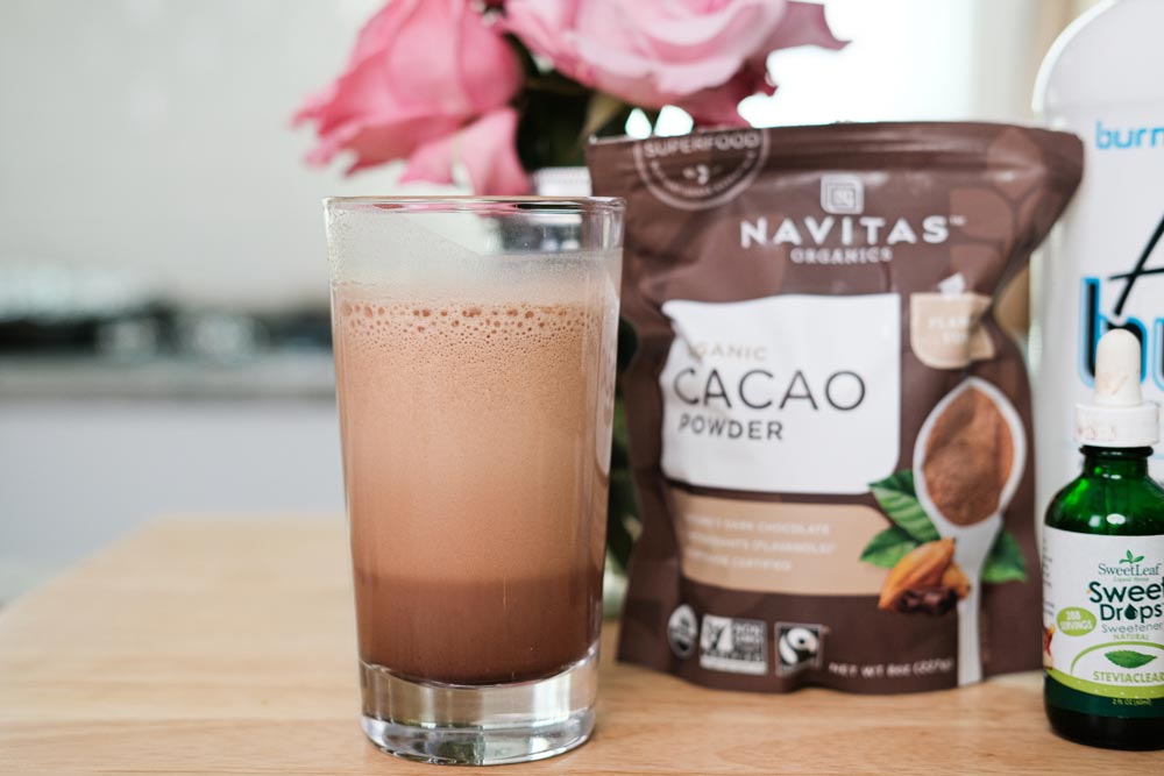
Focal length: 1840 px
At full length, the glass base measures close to 62 mm.
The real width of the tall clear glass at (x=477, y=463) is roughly 71 mm.
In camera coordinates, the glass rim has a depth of 488 mm.
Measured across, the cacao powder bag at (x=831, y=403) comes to 170 mm.
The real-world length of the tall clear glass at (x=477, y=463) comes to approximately 154 mm.
